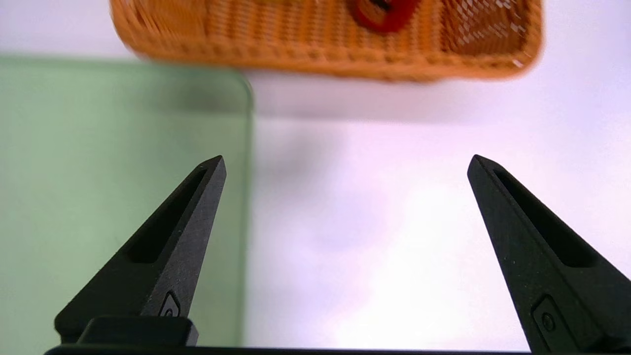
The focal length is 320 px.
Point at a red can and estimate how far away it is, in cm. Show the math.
Pixel: (382, 15)
Edges: (354, 16), (411, 16)
Apparent size = 411 − 354 = 57 px
True size ≈ 4.9 cm
Depth = focal length × true size ÷ apparent size = 320 × 4.9 ÷ 57 = 27.5 cm
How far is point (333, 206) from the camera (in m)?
0.286
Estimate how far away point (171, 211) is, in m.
0.094
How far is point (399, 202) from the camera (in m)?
0.293
